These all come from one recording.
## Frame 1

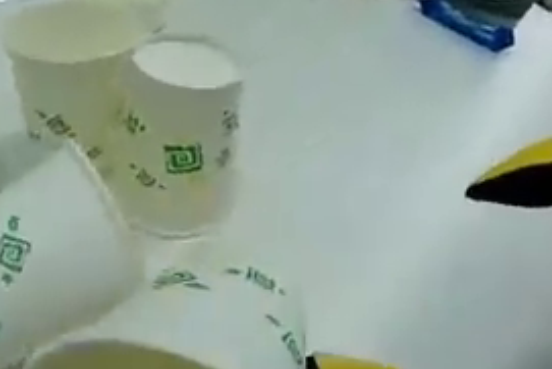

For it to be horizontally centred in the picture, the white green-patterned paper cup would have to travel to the right.
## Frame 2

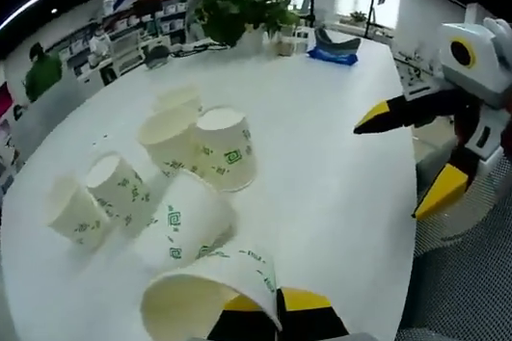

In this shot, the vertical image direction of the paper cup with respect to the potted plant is down.
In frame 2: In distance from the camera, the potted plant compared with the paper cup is farther.
